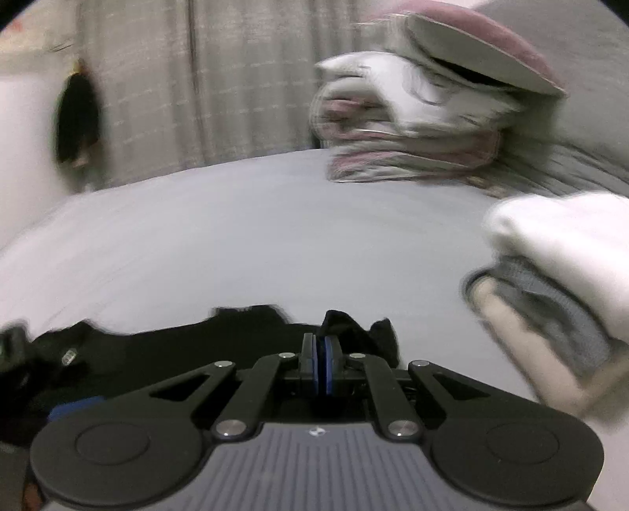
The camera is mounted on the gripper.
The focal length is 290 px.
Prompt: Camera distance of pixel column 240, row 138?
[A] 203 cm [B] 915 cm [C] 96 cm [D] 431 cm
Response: [A] 203 cm

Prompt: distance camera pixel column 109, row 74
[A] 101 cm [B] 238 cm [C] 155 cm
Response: [C] 155 cm

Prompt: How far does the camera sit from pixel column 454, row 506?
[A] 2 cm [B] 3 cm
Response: [B] 3 cm

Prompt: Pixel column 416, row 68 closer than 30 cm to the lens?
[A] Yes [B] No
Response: [B] No

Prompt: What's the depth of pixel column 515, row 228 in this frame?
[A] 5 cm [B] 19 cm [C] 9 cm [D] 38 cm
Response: [B] 19 cm

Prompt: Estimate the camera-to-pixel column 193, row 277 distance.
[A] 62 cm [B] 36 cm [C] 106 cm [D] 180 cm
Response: [B] 36 cm

